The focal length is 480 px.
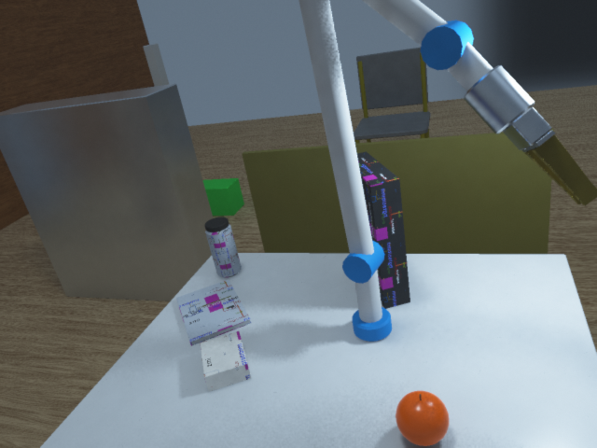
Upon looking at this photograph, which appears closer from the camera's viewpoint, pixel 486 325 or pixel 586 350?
pixel 586 350

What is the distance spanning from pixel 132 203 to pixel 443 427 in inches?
72.14

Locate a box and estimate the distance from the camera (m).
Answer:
(386, 229), 0.924 m

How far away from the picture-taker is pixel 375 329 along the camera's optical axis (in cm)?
89.8

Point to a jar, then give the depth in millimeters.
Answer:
(222,246), 1185 millimeters

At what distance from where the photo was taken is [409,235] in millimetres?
1519

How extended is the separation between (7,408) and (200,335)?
4.553 feet

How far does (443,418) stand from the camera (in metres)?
0.670

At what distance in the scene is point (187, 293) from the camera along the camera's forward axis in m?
1.193

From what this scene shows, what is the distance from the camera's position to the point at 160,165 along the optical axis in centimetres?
204.4

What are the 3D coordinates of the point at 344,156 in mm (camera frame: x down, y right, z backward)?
(-109, 74, -778)

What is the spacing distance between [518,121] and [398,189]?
30.4cm

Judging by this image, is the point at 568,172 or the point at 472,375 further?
the point at 472,375

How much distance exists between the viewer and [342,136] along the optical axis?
76.5 cm

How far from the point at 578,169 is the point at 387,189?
1.102 feet

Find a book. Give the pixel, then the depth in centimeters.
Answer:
[212, 312], 107.9 centimeters

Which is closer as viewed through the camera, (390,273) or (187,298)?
(390,273)

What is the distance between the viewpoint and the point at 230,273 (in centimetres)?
121.8

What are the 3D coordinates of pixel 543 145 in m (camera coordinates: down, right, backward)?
(-0.101, 0.314, -0.618)

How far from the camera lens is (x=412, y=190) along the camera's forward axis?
4.752ft
